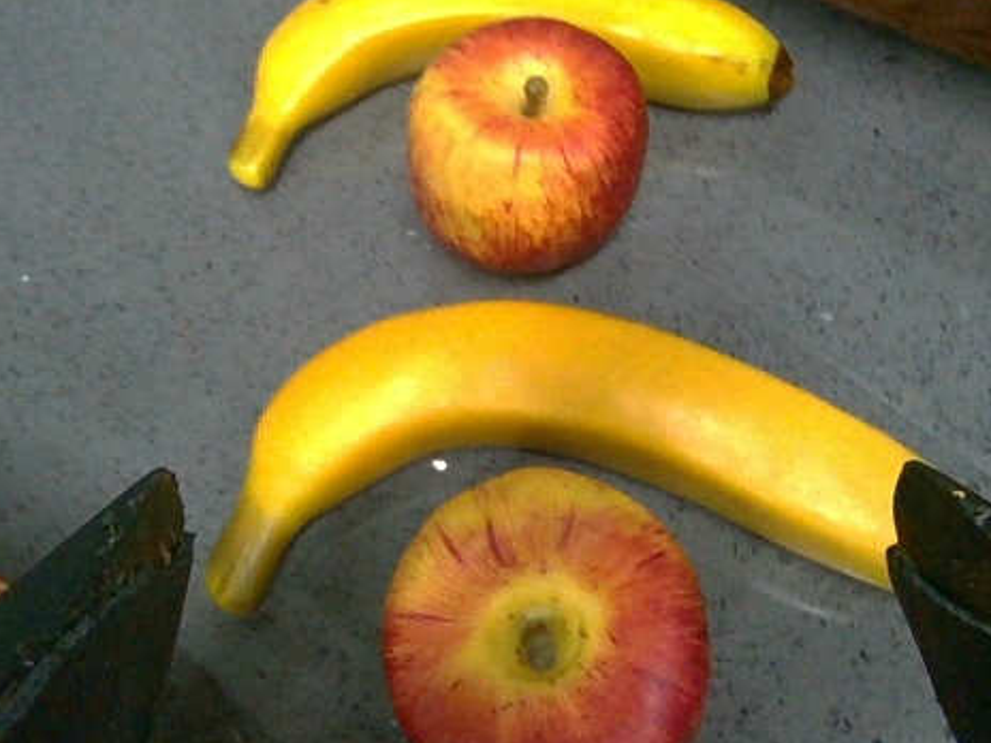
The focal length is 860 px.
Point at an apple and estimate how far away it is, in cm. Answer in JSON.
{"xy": [545, 633], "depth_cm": 16.2}
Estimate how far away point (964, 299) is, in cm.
25.3
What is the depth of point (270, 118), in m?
0.297
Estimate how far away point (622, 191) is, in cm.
23.6
